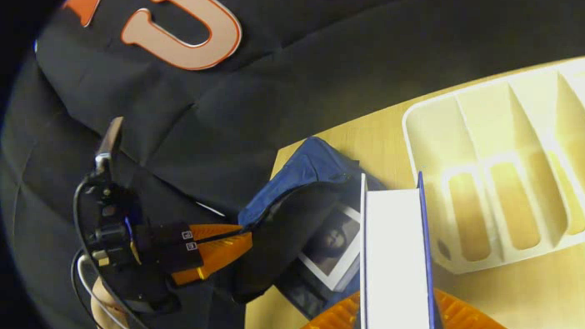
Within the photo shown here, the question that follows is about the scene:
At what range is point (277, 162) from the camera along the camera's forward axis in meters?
0.850

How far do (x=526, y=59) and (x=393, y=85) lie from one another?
0.323 metres

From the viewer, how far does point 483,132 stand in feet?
1.096

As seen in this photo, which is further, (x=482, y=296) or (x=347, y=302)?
(x=482, y=296)

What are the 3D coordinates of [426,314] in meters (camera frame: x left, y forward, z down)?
(-0.055, 0.094, 0.078)

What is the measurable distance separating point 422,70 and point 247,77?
1.278ft

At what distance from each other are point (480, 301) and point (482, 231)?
129mm

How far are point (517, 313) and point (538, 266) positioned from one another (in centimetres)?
8.7

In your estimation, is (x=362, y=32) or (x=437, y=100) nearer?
(x=437, y=100)

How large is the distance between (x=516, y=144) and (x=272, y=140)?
657 mm

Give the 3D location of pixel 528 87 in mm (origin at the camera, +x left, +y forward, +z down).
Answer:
(-303, 246, -133)

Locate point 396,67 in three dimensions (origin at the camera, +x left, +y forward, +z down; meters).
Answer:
(-0.203, 0.510, -0.238)

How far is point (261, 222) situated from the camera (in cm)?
36.0

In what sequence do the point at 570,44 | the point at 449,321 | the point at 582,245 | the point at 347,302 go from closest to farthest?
the point at 449,321
the point at 347,302
the point at 582,245
the point at 570,44

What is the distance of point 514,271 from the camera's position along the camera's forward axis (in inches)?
10.13

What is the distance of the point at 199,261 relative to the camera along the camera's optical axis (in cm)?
28.6

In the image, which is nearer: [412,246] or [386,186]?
[412,246]

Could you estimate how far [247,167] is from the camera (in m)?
0.909

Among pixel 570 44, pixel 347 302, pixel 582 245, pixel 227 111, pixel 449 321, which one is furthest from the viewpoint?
pixel 227 111

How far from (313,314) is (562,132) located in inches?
22.20

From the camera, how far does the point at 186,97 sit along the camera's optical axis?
65.6cm

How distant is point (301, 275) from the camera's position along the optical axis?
1.592 ft

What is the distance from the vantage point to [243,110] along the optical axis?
2.313 ft
